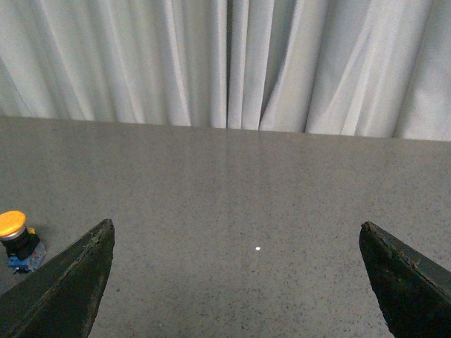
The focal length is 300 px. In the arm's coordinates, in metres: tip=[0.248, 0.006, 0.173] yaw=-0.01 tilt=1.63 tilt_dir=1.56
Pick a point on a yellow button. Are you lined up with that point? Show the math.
Yellow button: at (14, 238)
Going straight down, the gripper lands: below the image
Error right in the image ≈ -0.233 m
Error up in the image ≈ 0.172 m
Image right, in the arm's axes = (cos(yaw), sin(yaw)) = (cos(-0.01), sin(-0.01)) = (1.000, -0.010)
Image up, in the arm's axes = (-sin(yaw), cos(yaw)) = (0.010, 1.000)
Move = error right * image right + error up * image up = -0.233 * (1.000, -0.010) + 0.172 * (0.010, 1.000) = (-0.231, 0.174) m
Goal = tip + move = (0.248, 0.006) + (-0.231, 0.174) = (0.017, 0.180) m
Distance to move = sqrt((-0.231)^2 + 0.174^2) = 0.289 m
Lined up (within 0.02 m)? 0.289 >= 0.02, so no
